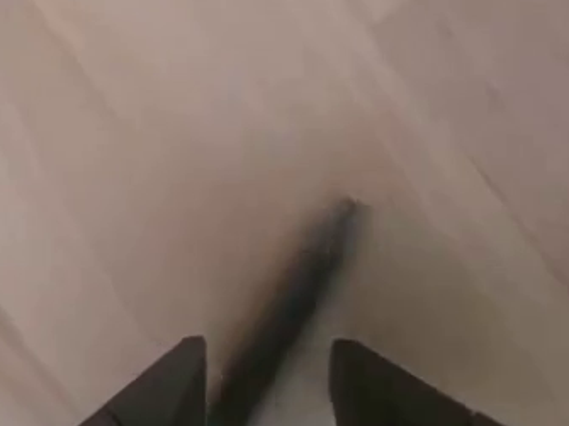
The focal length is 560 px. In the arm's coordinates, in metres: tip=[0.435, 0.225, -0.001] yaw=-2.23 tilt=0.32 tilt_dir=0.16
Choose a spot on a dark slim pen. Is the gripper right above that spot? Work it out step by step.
Dark slim pen: at (304, 291)
Where the gripper would land: (275, 362)
Error right in the image ≈ 0.006 m
Error up in the image ≈ 0.015 m
Image right, in the arm's axes = (cos(yaw), sin(yaw)) = (cos(-2.23), sin(-2.23)) = (-0.612, -0.790)
Image up, in the arm's axes = (-sin(yaw), cos(yaw)) = (0.790, -0.612)
Move = error right · image right + error up · image up = 0.006 · (-0.612, -0.790) + 0.015 · (0.790, -0.612) = (0.008, -0.014) m
New position = tip + move = (0.435, 0.225) + (0.008, -0.014) = (0.443, 0.211) m
Distance to move = √(0.008² + (-0.014)²) = 0.016 m
Lined up (within 0.02 m)? 0.016 < 0.02, so yes
